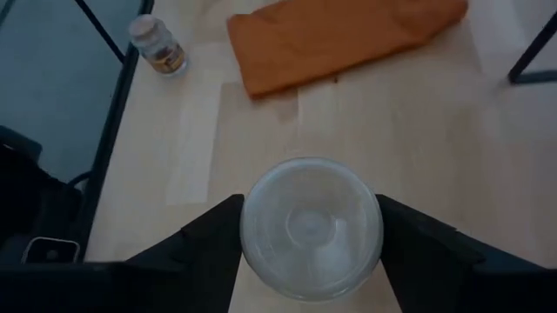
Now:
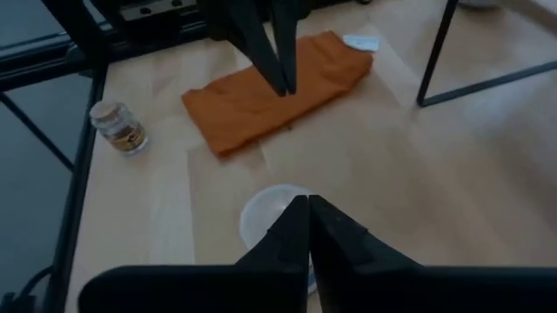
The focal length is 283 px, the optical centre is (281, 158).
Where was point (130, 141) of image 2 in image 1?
[166, 64]
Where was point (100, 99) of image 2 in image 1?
[149, 11]
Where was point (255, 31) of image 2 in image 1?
moved
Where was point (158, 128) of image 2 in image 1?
[199, 53]
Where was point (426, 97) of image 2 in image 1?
[525, 72]
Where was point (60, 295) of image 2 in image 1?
[93, 200]
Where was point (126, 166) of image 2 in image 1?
[162, 90]
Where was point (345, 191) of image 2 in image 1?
[377, 169]
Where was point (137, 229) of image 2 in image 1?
[161, 157]
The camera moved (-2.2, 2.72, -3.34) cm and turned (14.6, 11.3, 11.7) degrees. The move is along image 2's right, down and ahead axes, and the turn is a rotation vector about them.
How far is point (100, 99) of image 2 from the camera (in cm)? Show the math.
In image 1: (149, 11)
Lens distortion: small
With the camera's turn undone = (149, 11) rotated by (-14.6, -11.3, -11.7) degrees = (67, 116)
Parallax in x = 67 - 100 = -33 px
Pixels from centre = 67 - 281 = -214 px
Depth = (focal length * move right - pixels from centre * move ahead) / parallax = (283 * (-2.2) - (-214) * (-3.34)) / (-33) = (-622.6 - 714.76) / (-33) = -1337.36 / (-33) = 40.5 cm
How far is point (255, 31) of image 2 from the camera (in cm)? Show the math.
In image 1: it moved, so can't triangulate
Depth ~ 16.6 cm
